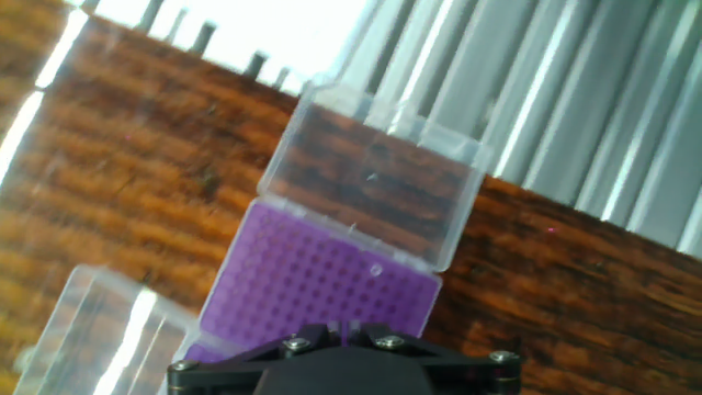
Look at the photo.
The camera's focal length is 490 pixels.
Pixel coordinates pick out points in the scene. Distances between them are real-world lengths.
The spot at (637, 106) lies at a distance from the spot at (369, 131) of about 18.7 centimetres.
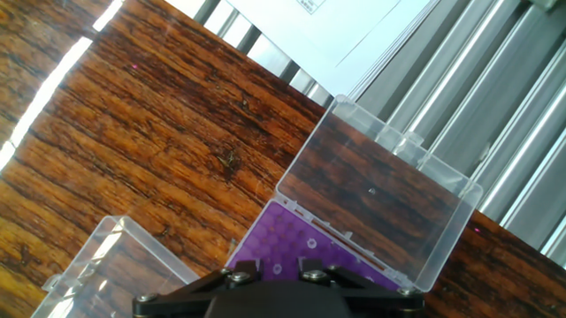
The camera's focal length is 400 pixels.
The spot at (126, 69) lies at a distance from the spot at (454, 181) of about 26.5 centimetres.
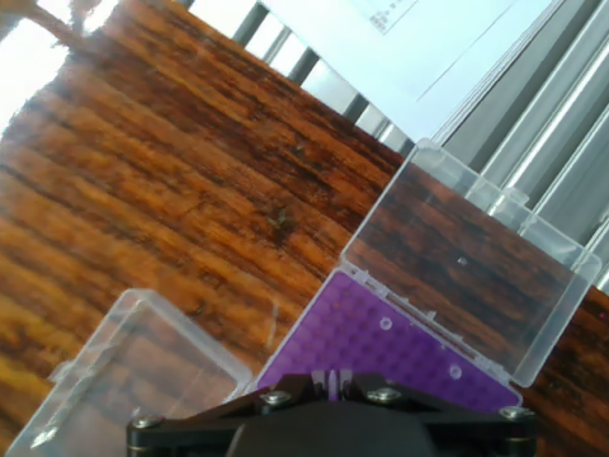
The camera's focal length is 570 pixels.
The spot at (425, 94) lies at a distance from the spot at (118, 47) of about 18.5 centimetres.
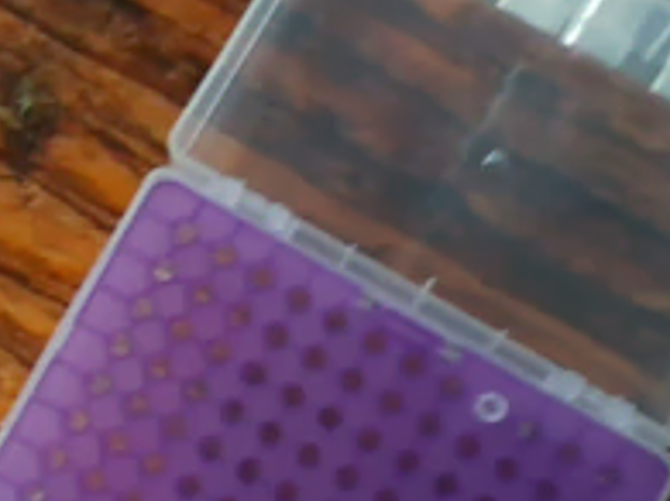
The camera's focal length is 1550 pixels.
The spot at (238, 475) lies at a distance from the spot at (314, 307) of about 3.7 centimetres.
